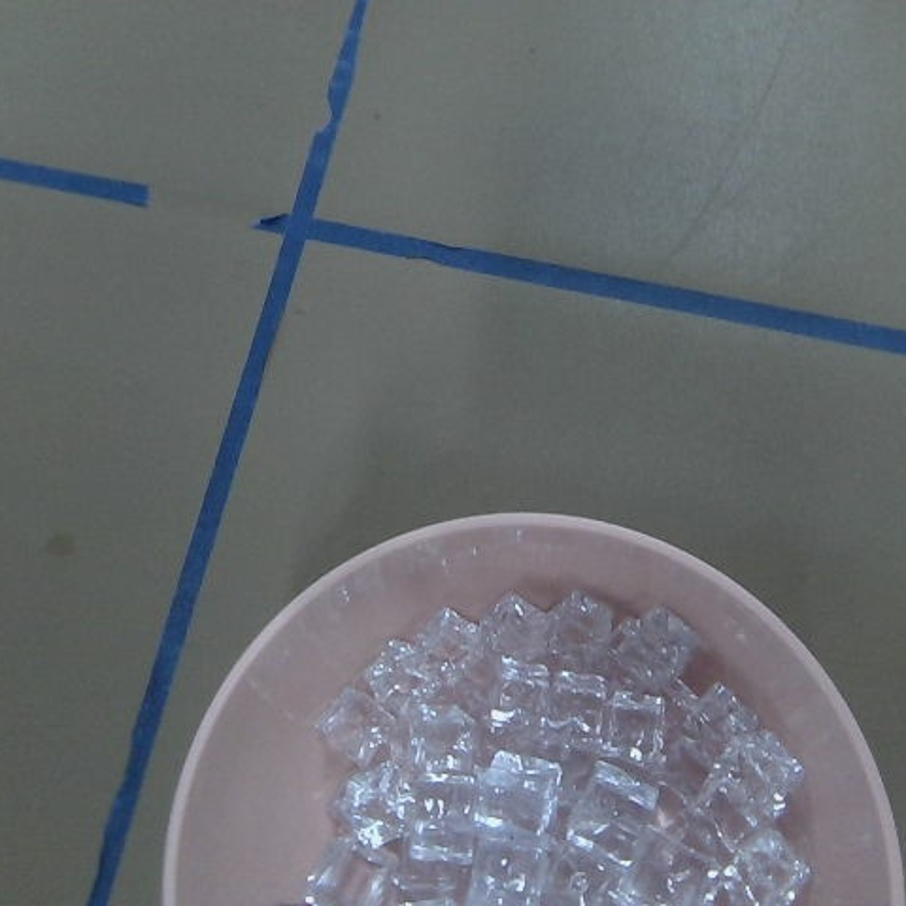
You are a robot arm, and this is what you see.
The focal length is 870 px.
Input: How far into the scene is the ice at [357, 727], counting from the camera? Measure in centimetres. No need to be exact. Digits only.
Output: 31
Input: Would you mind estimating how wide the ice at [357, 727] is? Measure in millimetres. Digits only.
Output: 22
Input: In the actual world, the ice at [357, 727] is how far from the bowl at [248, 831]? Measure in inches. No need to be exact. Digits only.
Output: 2
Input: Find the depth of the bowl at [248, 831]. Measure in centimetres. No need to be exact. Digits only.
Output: 28
